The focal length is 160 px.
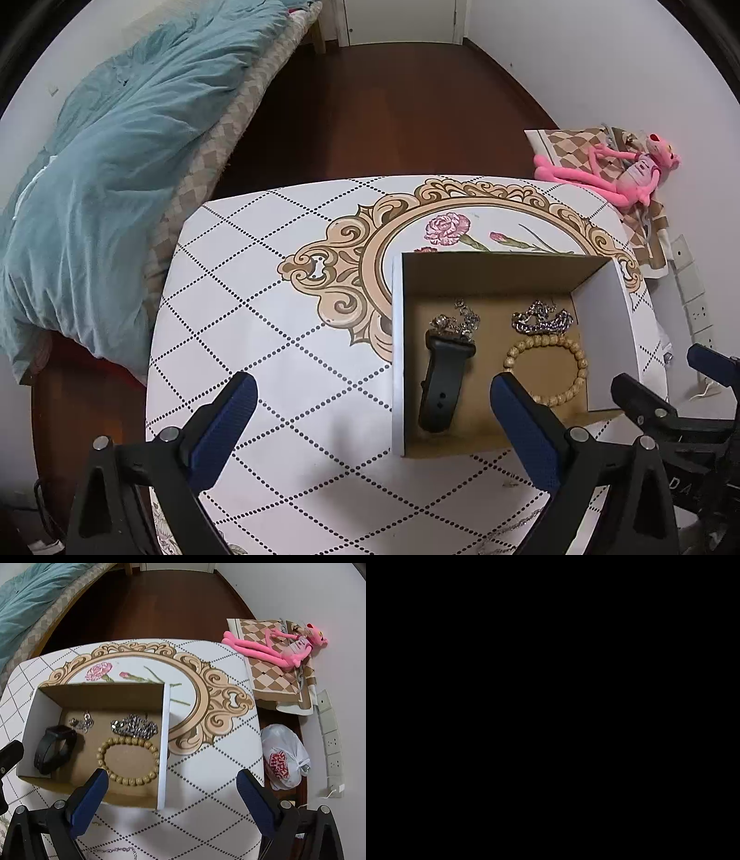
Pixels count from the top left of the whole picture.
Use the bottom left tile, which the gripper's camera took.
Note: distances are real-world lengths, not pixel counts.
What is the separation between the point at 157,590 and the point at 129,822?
164.4cm

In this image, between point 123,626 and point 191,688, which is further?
point 123,626

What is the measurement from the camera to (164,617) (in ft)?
3.218

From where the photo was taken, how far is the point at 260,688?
54.5 centimetres

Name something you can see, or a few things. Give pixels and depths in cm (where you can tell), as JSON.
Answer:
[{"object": "thin chain", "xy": [118, 858]}, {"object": "chunky silver chain", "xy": [135, 726]}, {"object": "box", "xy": [164, 746], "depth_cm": 13.3}, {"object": "table", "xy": [205, 798], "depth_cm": 18.2}, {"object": "bead bracelet", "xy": [128, 760]}, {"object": "black watch", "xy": [54, 750], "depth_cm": 17.7}]

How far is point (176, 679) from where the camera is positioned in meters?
0.245

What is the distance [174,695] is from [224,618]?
1110 millimetres

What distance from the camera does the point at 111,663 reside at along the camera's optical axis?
9.83 inches

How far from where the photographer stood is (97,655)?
10.06 inches

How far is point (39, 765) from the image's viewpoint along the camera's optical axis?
125mm

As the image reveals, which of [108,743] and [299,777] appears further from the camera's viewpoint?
[299,777]

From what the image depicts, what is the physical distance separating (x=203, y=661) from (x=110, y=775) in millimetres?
227

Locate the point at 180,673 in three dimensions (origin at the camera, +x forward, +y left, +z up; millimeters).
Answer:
(250, 4, 59)

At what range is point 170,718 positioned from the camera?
0.220m

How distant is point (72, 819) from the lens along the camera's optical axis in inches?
1.98

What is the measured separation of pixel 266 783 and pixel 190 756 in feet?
1.970

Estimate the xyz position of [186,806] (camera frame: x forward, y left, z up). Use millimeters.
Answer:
(176, -6, -118)

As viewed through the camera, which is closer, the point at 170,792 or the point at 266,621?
the point at 170,792
